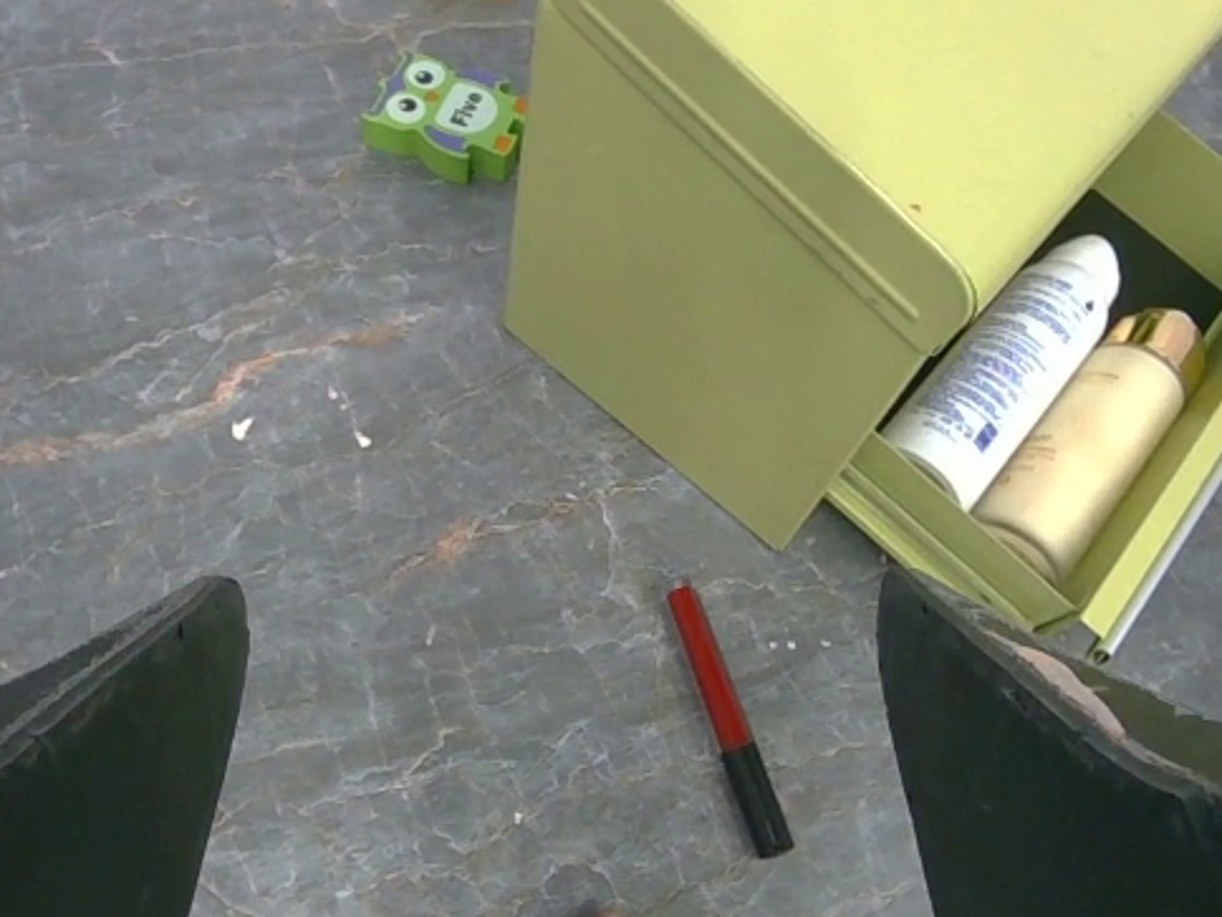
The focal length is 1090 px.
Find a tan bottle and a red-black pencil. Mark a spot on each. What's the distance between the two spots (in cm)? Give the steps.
Tan bottle: at (1086, 435), depth ≈ 41.2 cm
Red-black pencil: at (728, 718), depth ≈ 39.0 cm
Offset in the image plane ≈ 17.2 cm
Depth offset = 41.2 - 39.0 = 2.2 cm
Distance = sqrt(offset in the image plane^2 + depth offset^2) = sqrt(17.2^2 + 2.2^2) = 17.3 cm
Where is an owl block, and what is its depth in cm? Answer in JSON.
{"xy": [445, 109], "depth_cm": 49.3}
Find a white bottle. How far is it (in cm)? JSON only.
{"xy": [1001, 370], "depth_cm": 41.1}
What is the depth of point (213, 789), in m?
0.133
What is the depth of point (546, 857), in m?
0.372
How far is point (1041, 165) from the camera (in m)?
0.295
